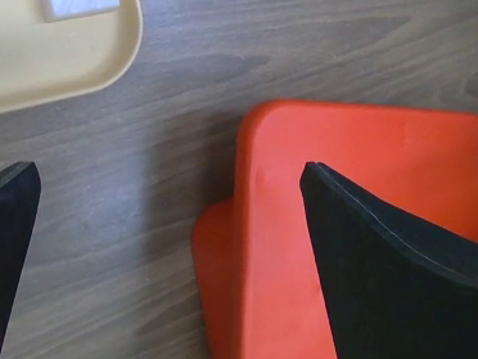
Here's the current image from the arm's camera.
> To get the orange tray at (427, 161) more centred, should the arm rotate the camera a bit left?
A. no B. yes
A. no
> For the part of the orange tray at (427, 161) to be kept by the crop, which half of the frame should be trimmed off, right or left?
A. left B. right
A. left
